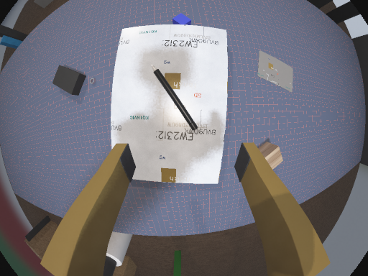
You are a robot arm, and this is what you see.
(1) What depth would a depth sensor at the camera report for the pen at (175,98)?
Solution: Maybe 0.154m.
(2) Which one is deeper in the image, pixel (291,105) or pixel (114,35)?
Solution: Pixel (291,105) is further away.
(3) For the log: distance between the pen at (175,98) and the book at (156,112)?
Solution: Best guess: 0.030m.
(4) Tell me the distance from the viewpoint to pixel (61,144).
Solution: Maybe 0.198m.
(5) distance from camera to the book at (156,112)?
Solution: The book at (156,112) sits about 0.164m away.
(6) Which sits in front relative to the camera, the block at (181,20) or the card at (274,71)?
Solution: The closer one is the block.
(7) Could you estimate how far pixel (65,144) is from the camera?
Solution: Roughly 0.199m.
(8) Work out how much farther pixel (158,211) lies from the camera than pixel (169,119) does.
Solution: Pixel (158,211) sits 0.058m further back.
